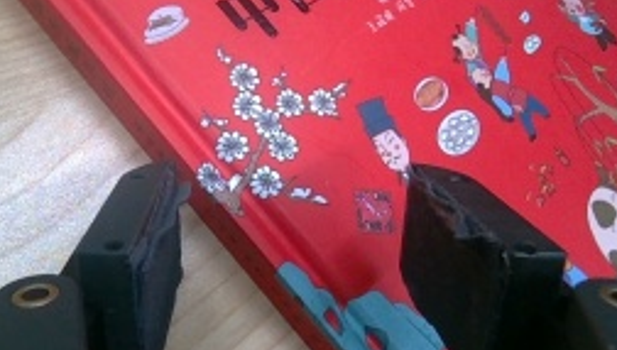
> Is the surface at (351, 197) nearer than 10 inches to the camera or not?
yes
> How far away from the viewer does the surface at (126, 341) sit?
approx. 2.6 inches
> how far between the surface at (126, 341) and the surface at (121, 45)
approx. 2.7 inches
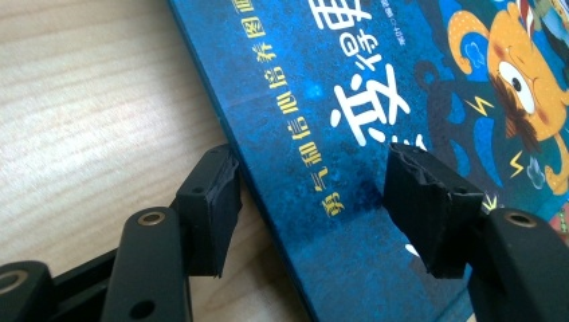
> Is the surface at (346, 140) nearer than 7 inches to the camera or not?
yes
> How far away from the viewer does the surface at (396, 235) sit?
approx. 4.4 inches
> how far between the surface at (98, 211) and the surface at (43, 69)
approx. 2.0 inches
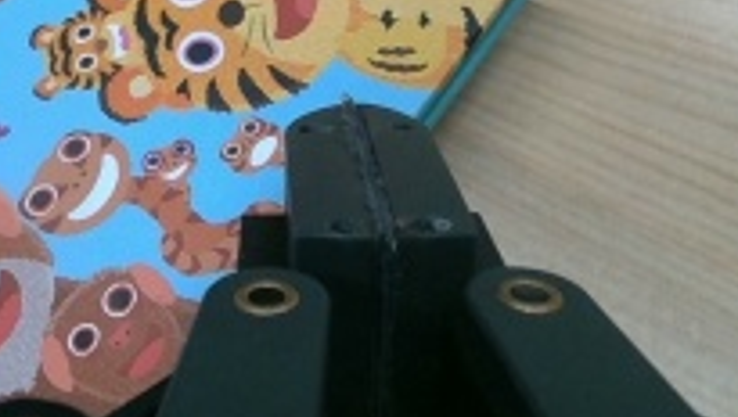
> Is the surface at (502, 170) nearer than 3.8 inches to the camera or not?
no
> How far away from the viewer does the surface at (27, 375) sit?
approx. 3.8 inches
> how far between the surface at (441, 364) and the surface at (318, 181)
approx. 0.9 inches
